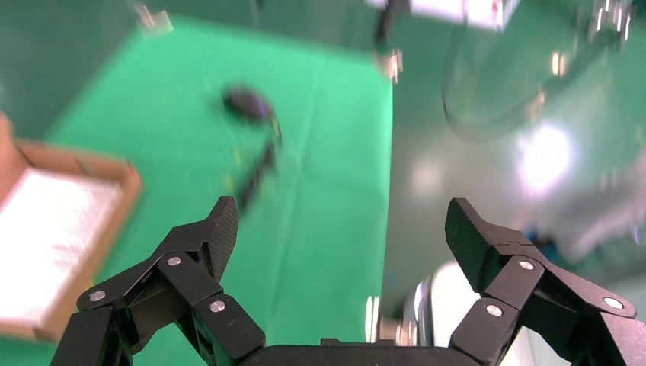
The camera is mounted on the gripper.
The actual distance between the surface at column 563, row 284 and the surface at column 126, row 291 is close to 128 mm.
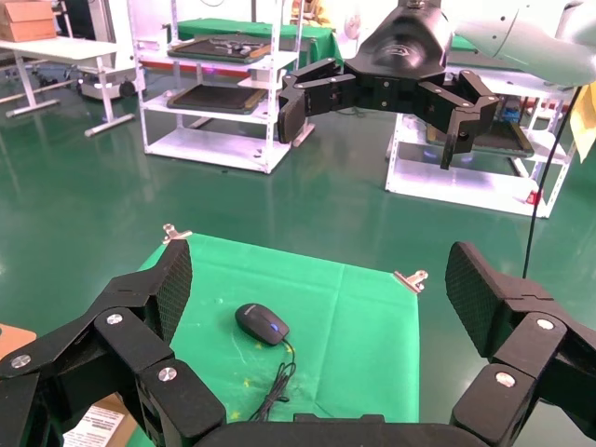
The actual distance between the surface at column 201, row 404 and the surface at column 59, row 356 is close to 39 mm.
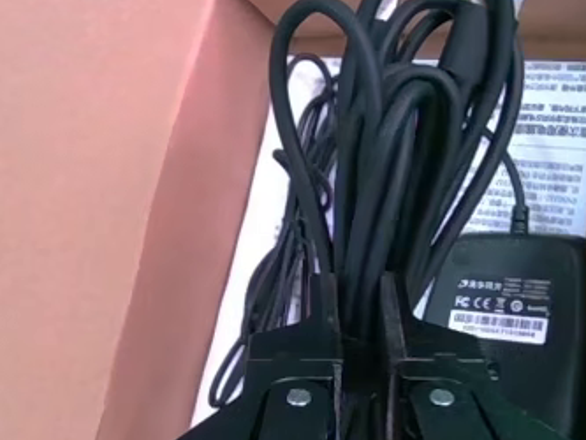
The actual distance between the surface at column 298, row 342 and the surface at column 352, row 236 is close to 27 mm.
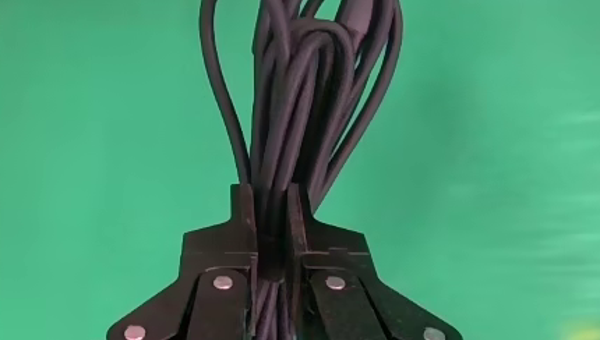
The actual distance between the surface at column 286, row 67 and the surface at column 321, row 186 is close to 35 mm.
